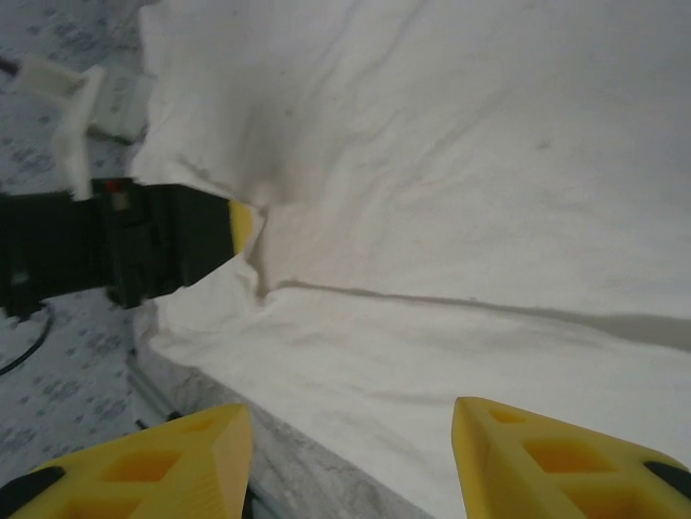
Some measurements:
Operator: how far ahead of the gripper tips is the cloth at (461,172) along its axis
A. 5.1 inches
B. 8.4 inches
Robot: A.
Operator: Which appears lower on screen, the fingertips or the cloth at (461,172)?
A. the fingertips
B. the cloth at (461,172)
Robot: A.
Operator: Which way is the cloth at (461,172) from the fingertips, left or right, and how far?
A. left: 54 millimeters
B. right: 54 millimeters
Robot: B.
